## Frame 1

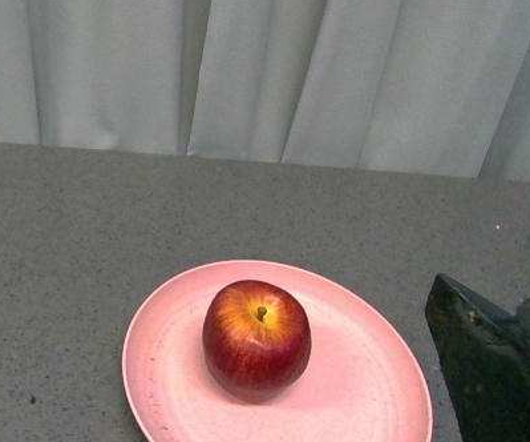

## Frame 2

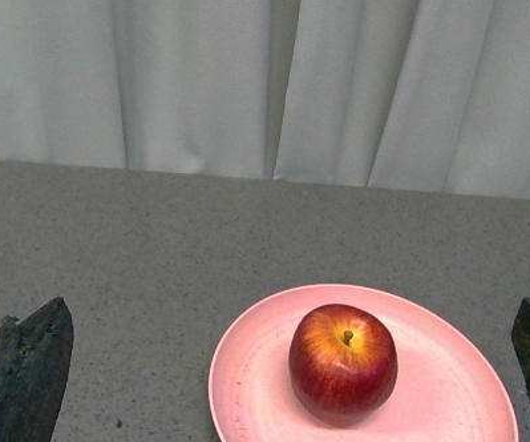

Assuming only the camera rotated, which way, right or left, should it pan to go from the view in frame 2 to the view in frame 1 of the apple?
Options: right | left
right

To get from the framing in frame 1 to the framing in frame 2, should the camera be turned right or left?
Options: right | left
left

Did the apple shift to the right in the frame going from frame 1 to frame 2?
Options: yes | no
yes

